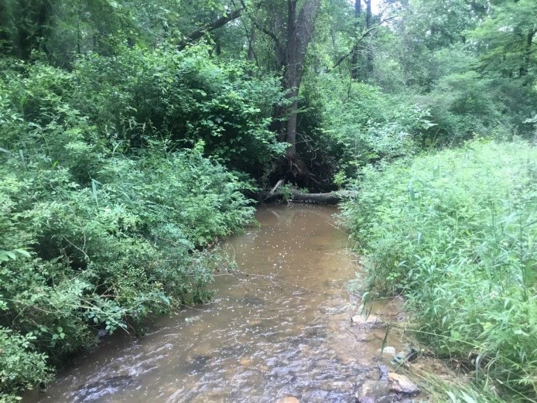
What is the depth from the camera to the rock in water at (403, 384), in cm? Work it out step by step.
Edges: (387, 379), (419, 389)
True size parallel to the image plane: about 27.4 cm
Size in pixels = sqrt((419 - 387)^2 + (389 - 379)^2) = 34 px
Focal length: about 360 px
Distance = focal length * true size / size in pixels = 360 * 27.4 / 34 = 290.1 cm
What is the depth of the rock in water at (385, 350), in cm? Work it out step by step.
Edges: (378, 350), (395, 353)
True size parallel to the image plane: about 17.2 cm
Size in pixels = sqrt((395 - 378)^2 + (353 - 350)^2) = 17 px
Distance = focal length * true size / size in pixels = 360 * 17.2 / 17 = 364.2 cm
